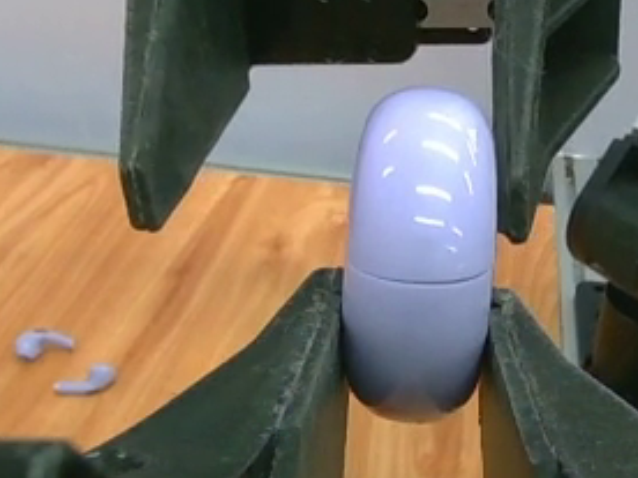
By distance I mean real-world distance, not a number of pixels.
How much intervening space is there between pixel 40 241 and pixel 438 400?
1.917 ft

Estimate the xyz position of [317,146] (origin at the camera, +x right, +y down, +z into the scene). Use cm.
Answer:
(0.0, -8.6, 83.9)

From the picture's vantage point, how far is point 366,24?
20.9cm

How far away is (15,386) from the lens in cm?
53.3

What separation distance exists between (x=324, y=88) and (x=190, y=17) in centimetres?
65.3

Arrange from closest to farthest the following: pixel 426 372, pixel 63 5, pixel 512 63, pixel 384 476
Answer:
1. pixel 426 372
2. pixel 512 63
3. pixel 384 476
4. pixel 63 5

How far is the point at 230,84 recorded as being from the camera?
7.47 inches

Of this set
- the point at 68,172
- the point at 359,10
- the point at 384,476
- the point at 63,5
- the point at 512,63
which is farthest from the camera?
the point at 63,5

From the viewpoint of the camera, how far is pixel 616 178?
1.489ft

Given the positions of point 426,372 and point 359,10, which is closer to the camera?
point 426,372

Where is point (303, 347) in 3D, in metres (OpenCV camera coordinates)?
(-0.002, 0.013, 0.110)

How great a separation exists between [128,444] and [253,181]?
668 millimetres

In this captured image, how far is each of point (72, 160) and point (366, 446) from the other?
1.330ft

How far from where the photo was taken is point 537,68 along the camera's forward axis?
0.464 ft

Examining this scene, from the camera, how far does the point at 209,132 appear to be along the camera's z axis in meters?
0.18

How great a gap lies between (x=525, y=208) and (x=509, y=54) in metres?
0.03

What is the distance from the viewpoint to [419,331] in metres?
0.12

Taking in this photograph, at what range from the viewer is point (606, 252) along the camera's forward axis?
45.2cm

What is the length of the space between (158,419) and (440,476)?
15.89 inches

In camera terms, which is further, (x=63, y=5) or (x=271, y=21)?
(x=63, y=5)

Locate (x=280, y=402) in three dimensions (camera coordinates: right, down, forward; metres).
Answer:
(-0.004, 0.017, 0.094)

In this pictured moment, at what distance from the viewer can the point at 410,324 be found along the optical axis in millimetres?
115

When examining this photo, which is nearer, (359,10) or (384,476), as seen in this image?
(359,10)
